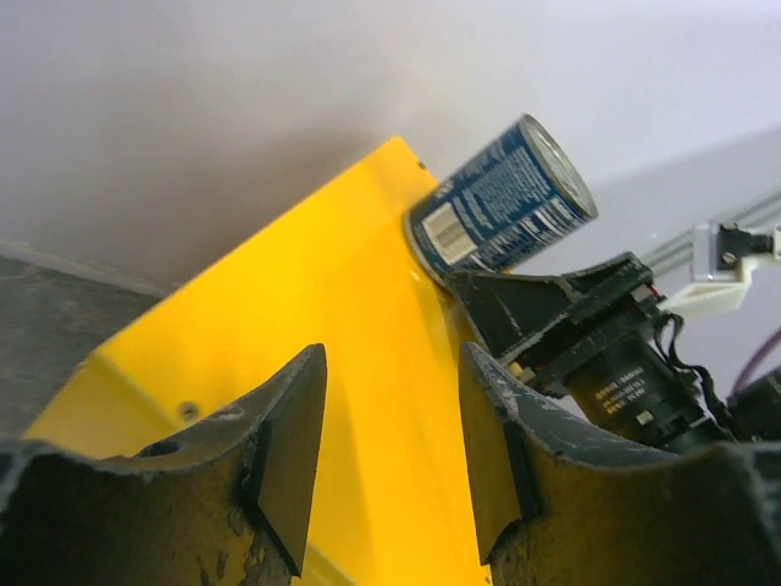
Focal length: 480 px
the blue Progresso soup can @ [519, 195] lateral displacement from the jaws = Right: 8.0 centimetres.
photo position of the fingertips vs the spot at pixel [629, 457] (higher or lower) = Higher.
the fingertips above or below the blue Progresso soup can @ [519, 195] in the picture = Below.
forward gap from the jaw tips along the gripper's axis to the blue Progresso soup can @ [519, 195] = 15.5 centimetres.
